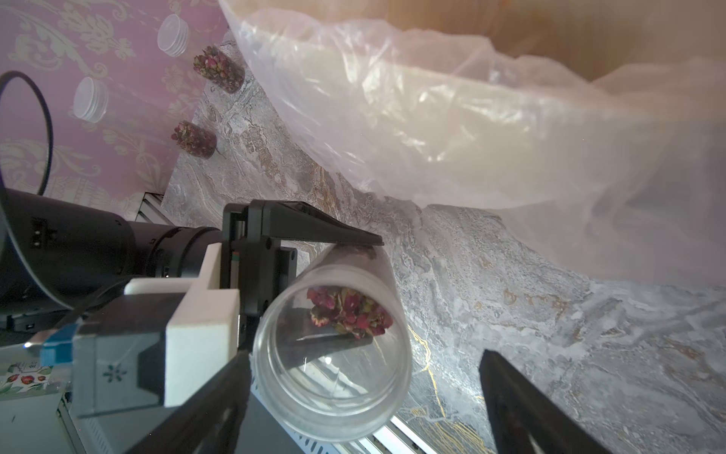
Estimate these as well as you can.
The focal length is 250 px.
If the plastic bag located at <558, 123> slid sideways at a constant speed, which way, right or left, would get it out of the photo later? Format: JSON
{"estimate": "left"}
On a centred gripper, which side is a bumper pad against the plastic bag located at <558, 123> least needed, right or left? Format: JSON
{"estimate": "left"}
